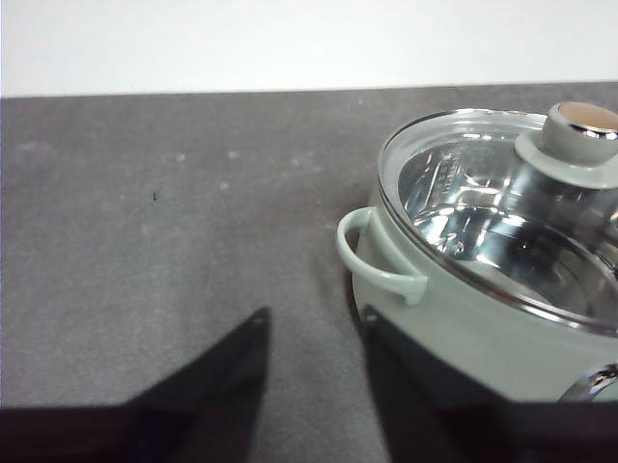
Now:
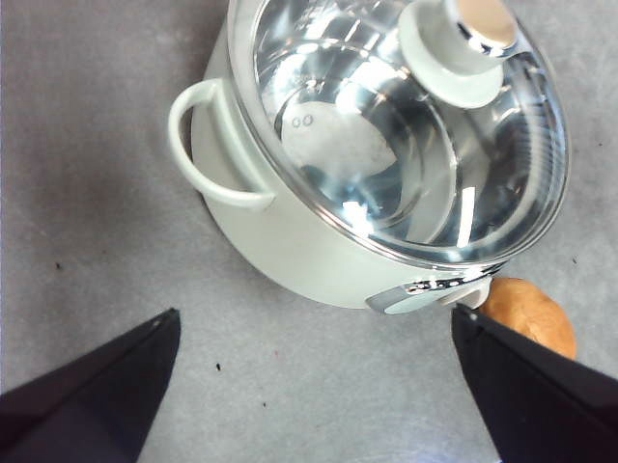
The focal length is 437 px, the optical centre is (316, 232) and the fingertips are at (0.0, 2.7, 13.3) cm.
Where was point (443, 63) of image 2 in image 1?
[569, 161]
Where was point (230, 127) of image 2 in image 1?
[384, 235]
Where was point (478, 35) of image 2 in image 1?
[591, 128]
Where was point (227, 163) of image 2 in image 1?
[382, 268]
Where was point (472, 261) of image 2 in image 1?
out of view
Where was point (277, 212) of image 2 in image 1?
[433, 300]
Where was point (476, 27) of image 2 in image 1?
[588, 124]
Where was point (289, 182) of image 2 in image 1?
[442, 262]
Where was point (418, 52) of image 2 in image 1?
[544, 161]
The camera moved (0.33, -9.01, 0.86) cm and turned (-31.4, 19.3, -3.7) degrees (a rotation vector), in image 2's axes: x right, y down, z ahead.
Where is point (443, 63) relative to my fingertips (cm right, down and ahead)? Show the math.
Match in image 1: (569, 161)
Lens distortion: small
Corrected for the turn = (569, 161) rotated by (31.4, -19.3, 3.7) degrees = (447, -93)
Disparity in y = -93 − 63 = -156 px
Pixels from centre = -93 − 232 = -325 px
Depth = (focal length × move down − pixels from centre × move ahead) ÷ disparity = (437 × (-9.01) − (-325) × 0.86) ÷ (-156) = (-3937.37 − (-279.5)) ÷ (-156) = -3657.87 ÷ (-156) = 23.4 cm
Right of the camera = (x − centre x) × depth ÷ focal length = (443 − 316) × 23.4 ÷ 437 = 6.8 cm
Down from the camera = (y − centre y) × depth ÷ focal length = (63 − 232) × 23.4 ÷ 437 = -9.0 cm
From the fingertips = (right, down, depth) − fingertips = (6.8, -9.0, 23.4) − (0.0, 2.7, 13.3) = (6.8, -11.7, 10.1) cm
Between the fingers? no
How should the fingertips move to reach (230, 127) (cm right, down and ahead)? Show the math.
Match in image 1: (384, 235)
Lens distortion: small
Corrected for the turn = (384, 235) rotated by (31.4, -19.3, 3.7) degrees = (239, -34)
Disparity in y = -34 − 127 = -161 px
Pixels from centre = -34 − 232 = -266 px
Depth = (focal length × move down − pixels from centre × move ahead) ÷ disparity = (437 × (-9.01) − (-266) × 0.86) ÷ (-161) = (-3937.37 − (-228.76)) ÷ (-161) = -3708.61 ÷ (-161) = 23.0 cm
Right of the camera = (x − centre x) × depth ÷ focal length = (230 − 316) × 23.0 ÷ 437 = -4.5 cm
Down from the camera = (y − centre y) × depth ÷ focal length = (127 − 232) × 23.0 ÷ 437 = -5.5 cm
From the fingertips = (right, down, depth) − fingertips = (-4.5, -5.5, 23.0) − (0.0, 2.7, 13.3) = (-4.5, -8.2, 9.7) cm
Between the fingers? no
